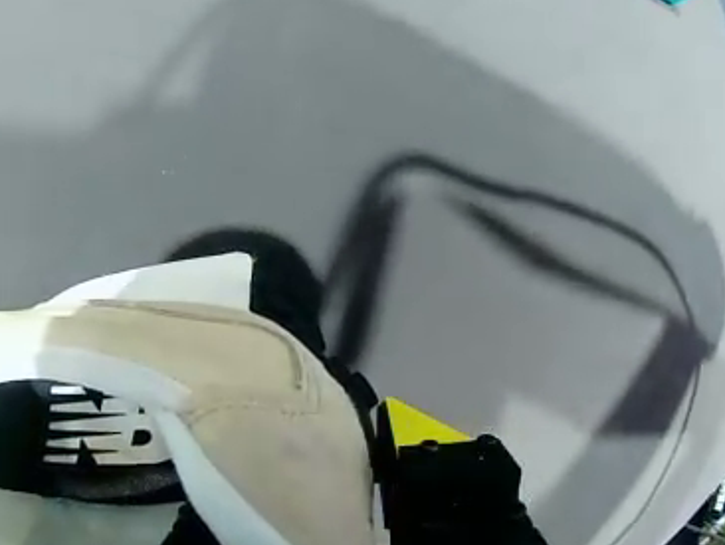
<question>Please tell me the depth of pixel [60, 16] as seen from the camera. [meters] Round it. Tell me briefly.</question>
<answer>The depth at pixel [60, 16] is 0.14 metres.</answer>
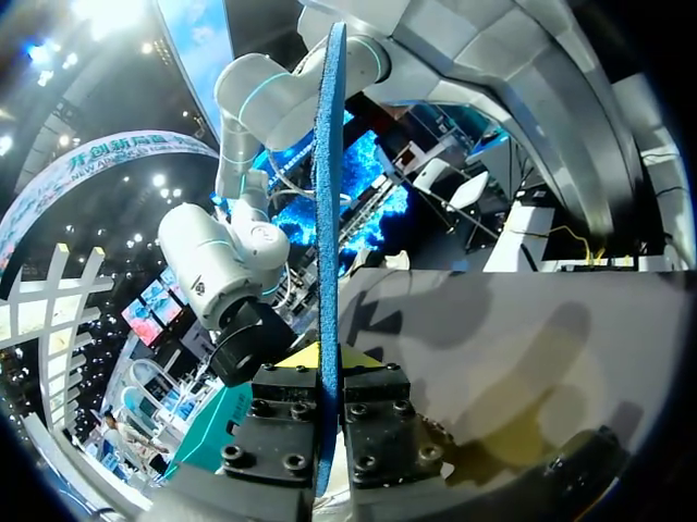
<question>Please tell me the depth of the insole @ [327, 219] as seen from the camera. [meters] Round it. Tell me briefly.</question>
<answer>The depth at the insole @ [327, 219] is 0.08 metres.</answer>
